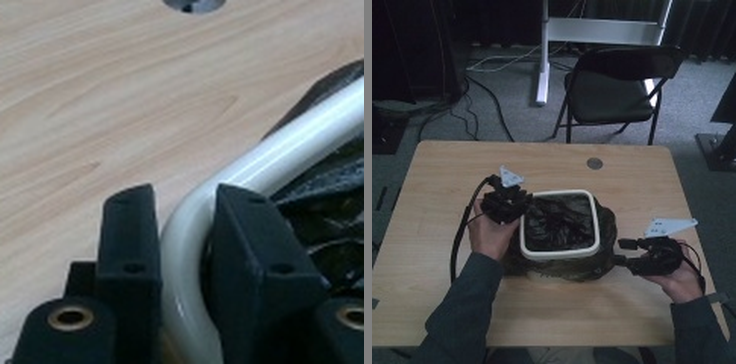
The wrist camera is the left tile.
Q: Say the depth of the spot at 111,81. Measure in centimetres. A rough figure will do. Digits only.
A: 35
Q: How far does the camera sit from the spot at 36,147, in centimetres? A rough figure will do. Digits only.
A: 31
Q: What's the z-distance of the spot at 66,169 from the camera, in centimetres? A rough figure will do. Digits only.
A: 30
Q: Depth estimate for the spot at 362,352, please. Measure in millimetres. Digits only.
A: 65
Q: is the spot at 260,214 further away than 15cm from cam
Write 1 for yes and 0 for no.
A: 0
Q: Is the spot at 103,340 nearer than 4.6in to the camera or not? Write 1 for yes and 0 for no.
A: 1
